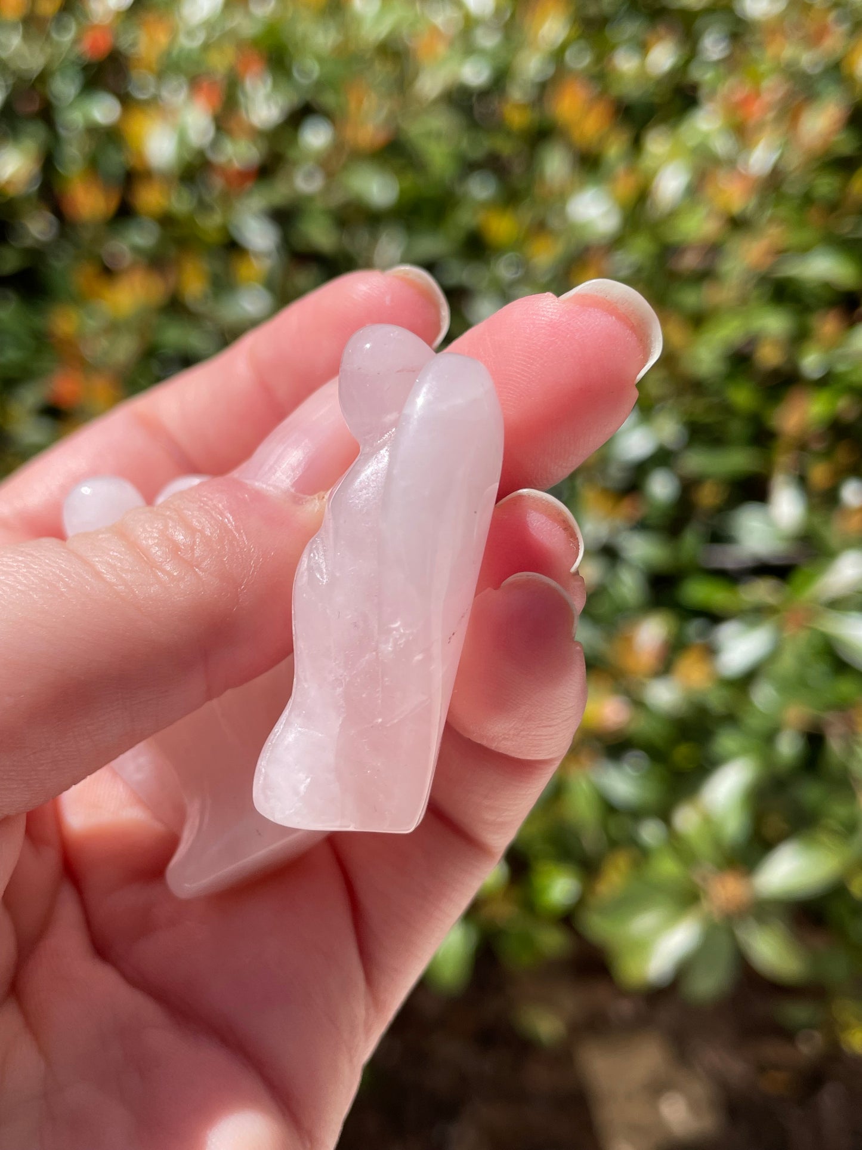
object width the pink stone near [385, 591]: 0.017 m
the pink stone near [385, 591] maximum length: 0.047 m
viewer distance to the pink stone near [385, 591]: 0.130 m
